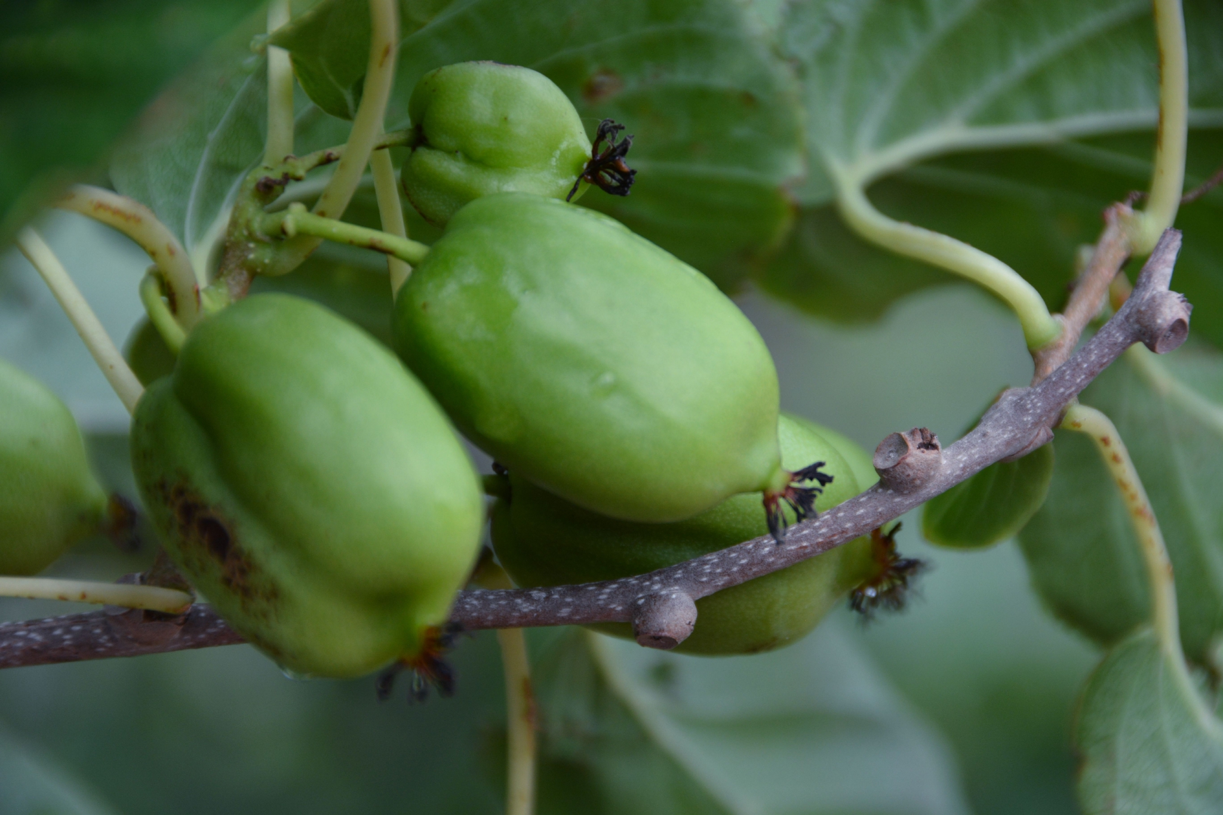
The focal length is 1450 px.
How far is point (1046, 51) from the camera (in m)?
0.152
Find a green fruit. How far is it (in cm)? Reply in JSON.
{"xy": [640, 550], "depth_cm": 10.2}
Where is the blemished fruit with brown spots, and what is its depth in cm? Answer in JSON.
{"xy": [309, 485], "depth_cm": 8.4}
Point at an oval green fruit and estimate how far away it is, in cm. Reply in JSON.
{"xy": [592, 362], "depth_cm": 8.8}
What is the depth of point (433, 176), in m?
0.101
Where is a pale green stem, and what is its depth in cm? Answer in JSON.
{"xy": [1137, 518], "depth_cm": 12.0}
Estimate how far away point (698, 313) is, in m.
0.090
